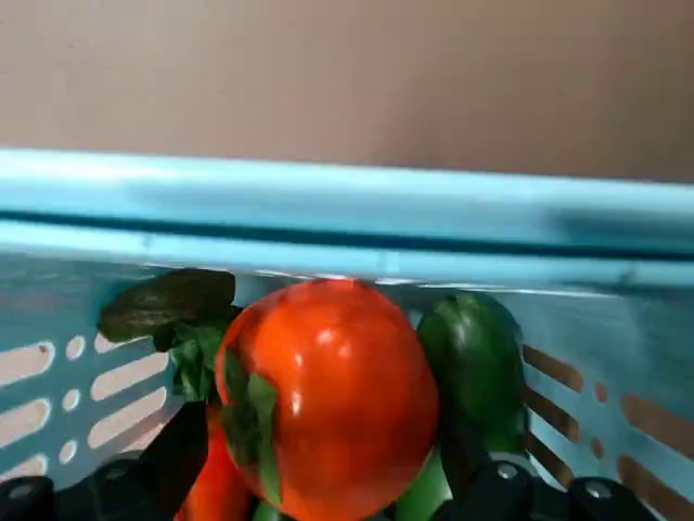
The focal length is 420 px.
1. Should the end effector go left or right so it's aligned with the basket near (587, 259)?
right
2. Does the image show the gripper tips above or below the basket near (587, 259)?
below
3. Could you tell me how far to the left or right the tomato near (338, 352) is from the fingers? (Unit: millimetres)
6 to the right
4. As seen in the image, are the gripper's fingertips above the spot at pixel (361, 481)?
yes
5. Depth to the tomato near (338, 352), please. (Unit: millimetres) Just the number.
124
